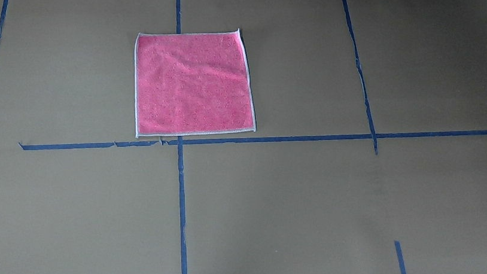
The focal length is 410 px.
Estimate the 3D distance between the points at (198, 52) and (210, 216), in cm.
35.2
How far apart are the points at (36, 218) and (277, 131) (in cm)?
49.2
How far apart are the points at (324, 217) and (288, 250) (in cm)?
9.5
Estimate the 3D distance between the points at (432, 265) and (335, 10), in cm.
56.8
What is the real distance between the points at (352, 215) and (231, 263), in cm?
24.7
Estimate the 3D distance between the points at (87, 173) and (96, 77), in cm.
20.8
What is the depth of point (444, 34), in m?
0.97
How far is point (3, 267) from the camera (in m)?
0.73
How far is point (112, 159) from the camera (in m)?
0.81
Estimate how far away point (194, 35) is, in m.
0.93
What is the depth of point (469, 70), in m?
0.93
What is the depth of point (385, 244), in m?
0.77
